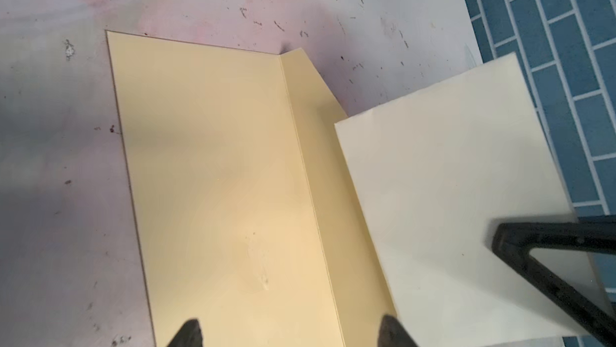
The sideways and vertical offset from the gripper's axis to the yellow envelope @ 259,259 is 1.4 cm left and 5.0 cm down.
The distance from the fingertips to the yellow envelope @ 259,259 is 9.2 cm.
